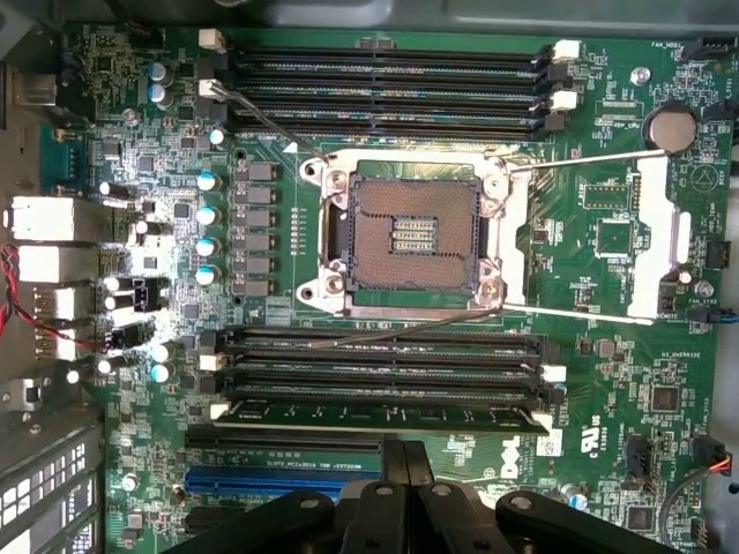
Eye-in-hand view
If the green motherboard located at (635, 389) slid sideways at a constant speed, which way, right or left, would get it out of the photo sooner?
Right.
To find the green motherboard located at (635, 389) in a copy of this photo rotated 180 degrees, should you look on the right or left?
Left.
